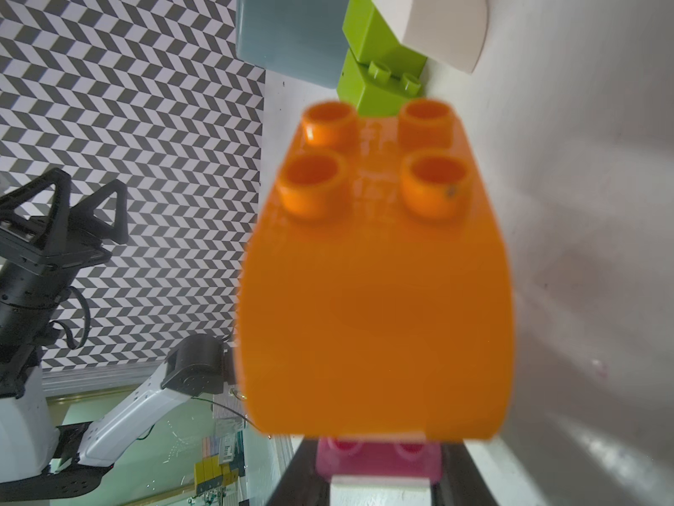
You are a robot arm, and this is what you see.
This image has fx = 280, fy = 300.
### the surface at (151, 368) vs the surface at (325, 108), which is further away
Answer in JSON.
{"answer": "surface at (151, 368)"}

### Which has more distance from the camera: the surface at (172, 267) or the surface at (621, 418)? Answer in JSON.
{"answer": "surface at (172, 267)"}

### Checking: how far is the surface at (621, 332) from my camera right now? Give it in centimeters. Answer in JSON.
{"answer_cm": 5.8}

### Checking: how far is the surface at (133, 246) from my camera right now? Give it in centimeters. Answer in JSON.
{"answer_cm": 70.0}

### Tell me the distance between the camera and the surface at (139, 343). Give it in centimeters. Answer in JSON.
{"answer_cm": 81.0}

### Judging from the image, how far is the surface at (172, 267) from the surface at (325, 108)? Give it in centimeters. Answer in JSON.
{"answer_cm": 79.4}

